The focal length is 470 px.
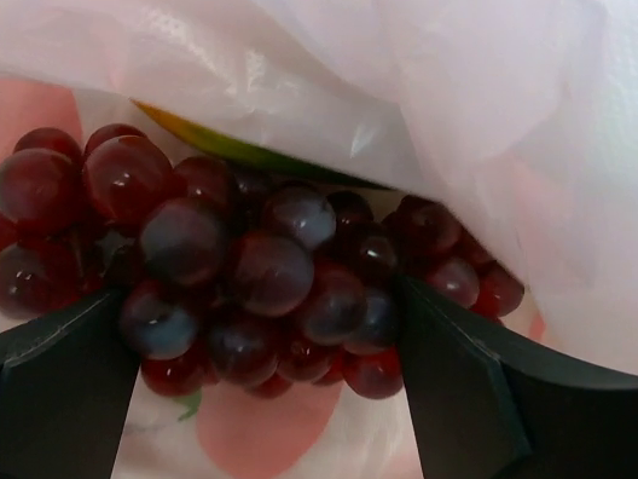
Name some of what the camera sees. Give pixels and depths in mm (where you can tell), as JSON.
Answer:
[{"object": "bag film", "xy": [475, 76]}, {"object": "yellow-green fruit", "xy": [210, 143], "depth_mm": 130}]

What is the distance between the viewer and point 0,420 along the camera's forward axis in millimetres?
70

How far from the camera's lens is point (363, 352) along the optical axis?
0.135 meters

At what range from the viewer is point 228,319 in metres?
0.120

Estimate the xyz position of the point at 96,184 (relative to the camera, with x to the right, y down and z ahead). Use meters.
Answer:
(-0.052, -0.013, 0.107)

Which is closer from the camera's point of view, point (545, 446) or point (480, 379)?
point (545, 446)

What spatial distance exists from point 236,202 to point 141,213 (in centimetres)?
2.5

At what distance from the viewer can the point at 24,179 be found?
0.106 meters

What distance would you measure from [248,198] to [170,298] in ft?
0.114

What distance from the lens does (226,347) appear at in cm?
11.8

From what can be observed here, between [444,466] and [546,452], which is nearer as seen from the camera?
[546,452]

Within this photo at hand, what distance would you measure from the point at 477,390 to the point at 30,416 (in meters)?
0.078

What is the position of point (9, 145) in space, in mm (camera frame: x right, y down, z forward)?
(-103, -31, 149)

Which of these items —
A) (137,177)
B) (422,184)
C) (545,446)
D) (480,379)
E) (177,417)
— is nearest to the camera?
(545,446)

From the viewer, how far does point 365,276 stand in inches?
5.27

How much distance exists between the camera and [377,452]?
0.640ft

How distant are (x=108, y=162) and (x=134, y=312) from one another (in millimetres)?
36

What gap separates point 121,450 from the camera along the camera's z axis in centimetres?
16.5
